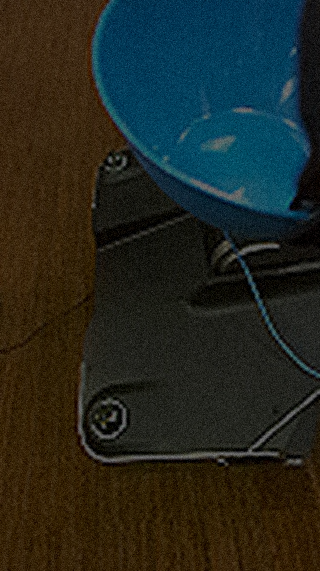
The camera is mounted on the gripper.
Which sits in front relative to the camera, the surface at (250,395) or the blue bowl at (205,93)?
The blue bowl at (205,93)
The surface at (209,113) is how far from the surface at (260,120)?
Around 3.4 cm
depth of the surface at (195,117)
Around 17.8 cm
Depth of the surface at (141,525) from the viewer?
Around 56.0 cm
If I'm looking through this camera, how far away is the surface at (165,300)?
Around 55.4 cm
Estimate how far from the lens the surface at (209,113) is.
Around 18.1 cm
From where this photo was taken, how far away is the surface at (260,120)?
Around 19.0 cm
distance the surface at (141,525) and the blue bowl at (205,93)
Around 66.9 cm
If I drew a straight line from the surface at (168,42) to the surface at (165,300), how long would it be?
Around 41.1 cm
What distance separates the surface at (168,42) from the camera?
Around 18.0 cm
